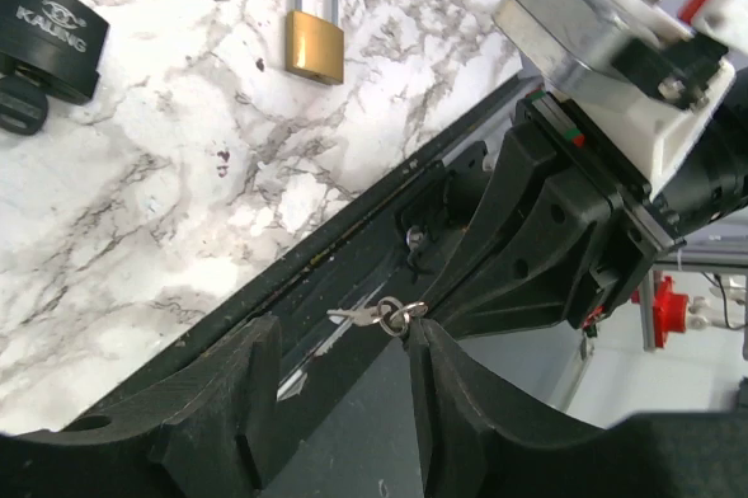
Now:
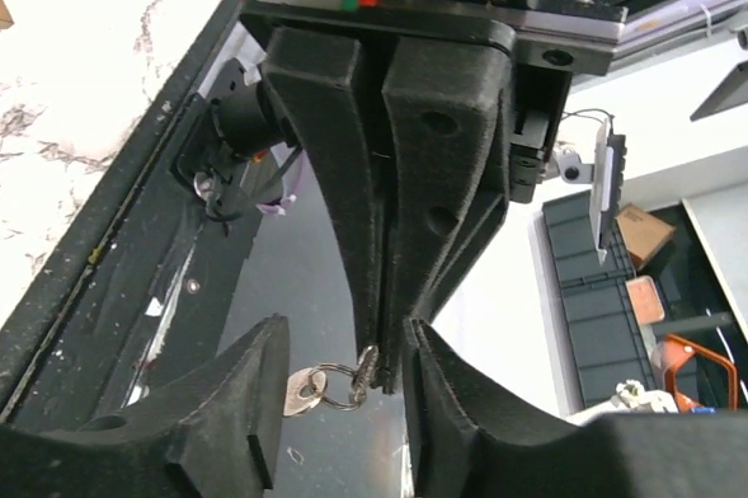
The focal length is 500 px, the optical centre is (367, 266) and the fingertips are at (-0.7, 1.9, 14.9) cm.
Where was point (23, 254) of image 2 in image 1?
[276, 242]
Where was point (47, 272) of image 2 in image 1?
[283, 259]
